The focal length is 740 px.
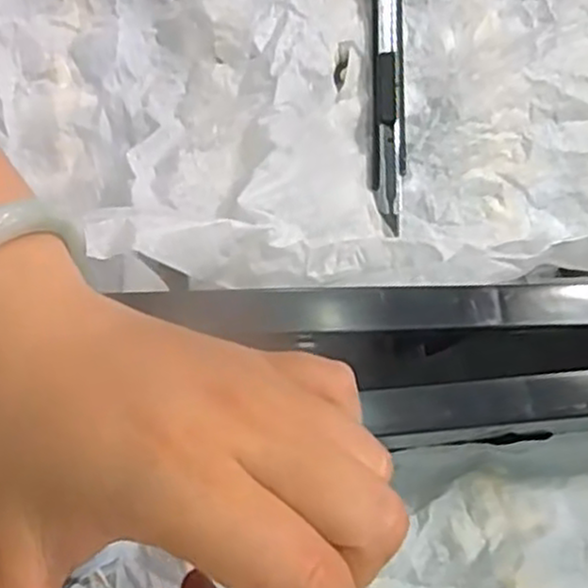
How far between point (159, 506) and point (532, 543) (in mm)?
216

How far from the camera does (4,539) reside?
154 millimetres

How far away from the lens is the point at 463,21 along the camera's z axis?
374mm

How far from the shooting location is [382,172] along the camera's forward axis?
0.34 meters

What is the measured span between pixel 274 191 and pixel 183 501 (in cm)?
19.1

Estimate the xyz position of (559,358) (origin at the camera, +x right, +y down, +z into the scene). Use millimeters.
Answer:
(91, 23, 272)

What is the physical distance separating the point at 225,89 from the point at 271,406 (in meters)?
0.21

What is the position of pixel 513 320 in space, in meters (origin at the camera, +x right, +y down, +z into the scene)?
(0.076, 0.010, 0.274)

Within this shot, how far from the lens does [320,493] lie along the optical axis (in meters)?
0.15

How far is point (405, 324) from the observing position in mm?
268

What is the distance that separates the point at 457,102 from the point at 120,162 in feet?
0.51

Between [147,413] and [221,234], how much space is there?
0.12 metres

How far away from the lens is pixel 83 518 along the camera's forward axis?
151 mm

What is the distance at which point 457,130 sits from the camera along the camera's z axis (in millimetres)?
347

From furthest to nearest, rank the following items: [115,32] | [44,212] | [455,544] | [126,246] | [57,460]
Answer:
[115,32] > [455,544] > [126,246] > [44,212] > [57,460]

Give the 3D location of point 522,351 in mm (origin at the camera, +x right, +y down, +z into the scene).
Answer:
(79, 20, 271)

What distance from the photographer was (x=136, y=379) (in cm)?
16.0

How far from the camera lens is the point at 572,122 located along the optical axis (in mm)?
357

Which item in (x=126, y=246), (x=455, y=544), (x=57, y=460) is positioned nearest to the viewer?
(x=57, y=460)

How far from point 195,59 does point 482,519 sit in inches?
9.50

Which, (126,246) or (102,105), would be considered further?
(102,105)

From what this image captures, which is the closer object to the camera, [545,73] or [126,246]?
[126,246]

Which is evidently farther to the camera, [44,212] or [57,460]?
[44,212]
